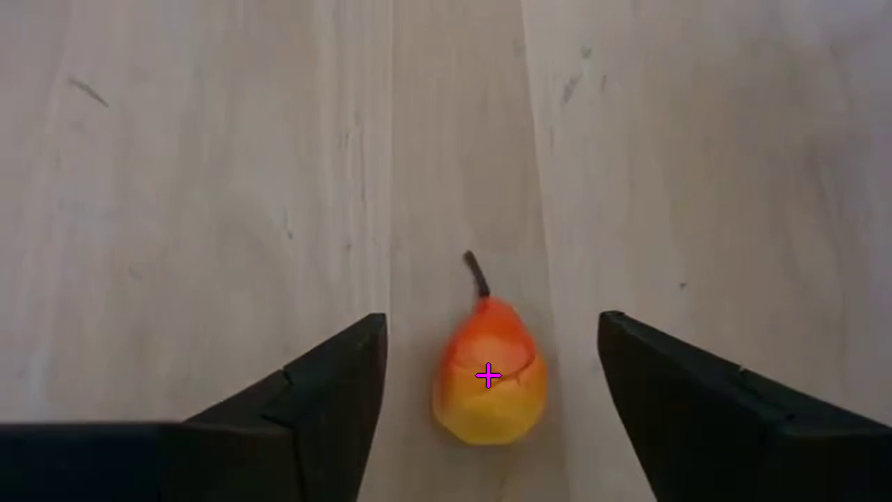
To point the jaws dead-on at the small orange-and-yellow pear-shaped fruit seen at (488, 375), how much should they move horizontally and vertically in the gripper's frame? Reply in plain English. Move the gripper 0.1in to the left and 0.2in down.
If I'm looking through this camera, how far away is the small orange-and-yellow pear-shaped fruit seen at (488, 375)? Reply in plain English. It's 3.9in away.
